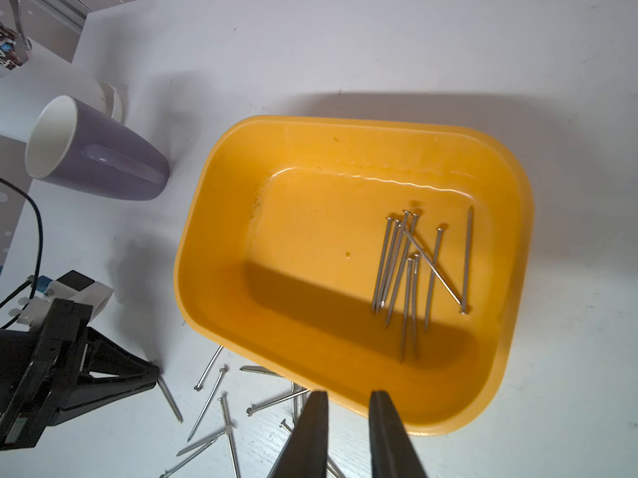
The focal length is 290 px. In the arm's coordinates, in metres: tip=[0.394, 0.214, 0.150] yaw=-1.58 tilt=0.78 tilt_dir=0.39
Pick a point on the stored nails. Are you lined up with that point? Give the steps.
Stored nails: pixel (411, 270)
Going straight down, the gripper lands at: (414, 356)
Error right in the image ≈ 0.001 m
Error up in the image ≈ 0.060 m
Image right, in the arm's axes = (cos(yaw), sin(yaw)) = (cos(-1.58), sin(-1.58)) = (-0.009, -1.000)
Image up, in the arm's axes = (-sin(yaw), cos(yaw)) = (1.000, -0.009)
Move = error right · image right + error up · image up = 0.001 · (-0.009, -1.000) + 0.060 · (1.000, -0.009) = (0.060, -0.002) m
Goal = tip + move = (0.394, 0.214) + (0.060, -0.002) = (0.454, 0.212) m
Distance to move = √(0.060² + (-0.002)²) = 0.060 m
Lined up (within 0.02 m)? 0.060 ≥ 0.02, so no
